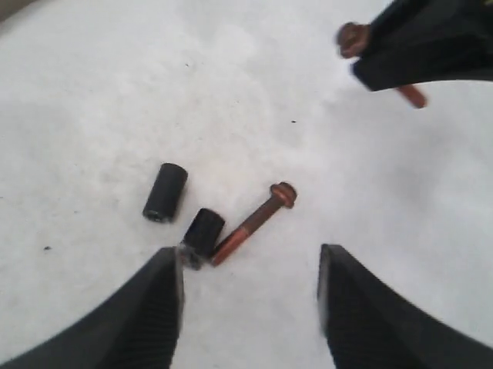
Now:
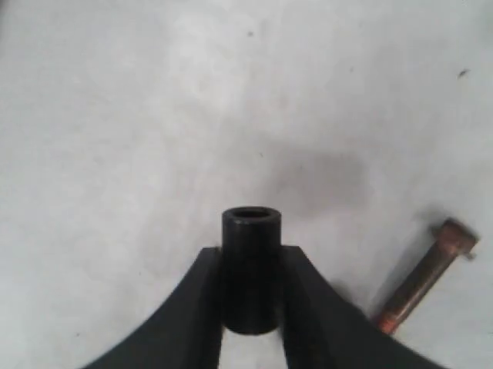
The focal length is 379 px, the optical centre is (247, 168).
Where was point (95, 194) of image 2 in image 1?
[26, 103]
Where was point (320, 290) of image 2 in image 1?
on the gripper
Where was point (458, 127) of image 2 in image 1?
[333, 110]
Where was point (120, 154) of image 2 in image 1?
[57, 75]
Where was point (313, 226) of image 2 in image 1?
[219, 162]
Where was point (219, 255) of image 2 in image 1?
on the gripper
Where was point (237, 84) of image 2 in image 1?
[169, 45]
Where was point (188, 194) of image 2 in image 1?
[114, 118]
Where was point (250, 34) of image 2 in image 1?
[184, 12]
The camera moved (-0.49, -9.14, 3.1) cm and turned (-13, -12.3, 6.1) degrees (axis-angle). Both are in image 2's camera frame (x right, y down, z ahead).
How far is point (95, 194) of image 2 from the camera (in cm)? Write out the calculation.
Match in image 1: (26, 103)
Lens distortion: small
With the camera's turn undone = (26, 103) rotated by (13, 12.3, -6.1) degrees = (106, 40)
Disparity in y = 40 − 194 = -154 px
Pixels from centre = 40 − 168 = -128 px
Depth = (focal length × move down − pixels from centre × move ahead) / disparity = (379 × (-9.14) − (-128) × 3.1) / (-154) = (-3464.06 − (-396.8)) / (-154) = -3067.26 / (-154) = 19.9 cm
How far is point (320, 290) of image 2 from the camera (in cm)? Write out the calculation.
Match in image 1: it moves with the camera, so can't triangulate
Estimated depth ≈ 8.8 cm
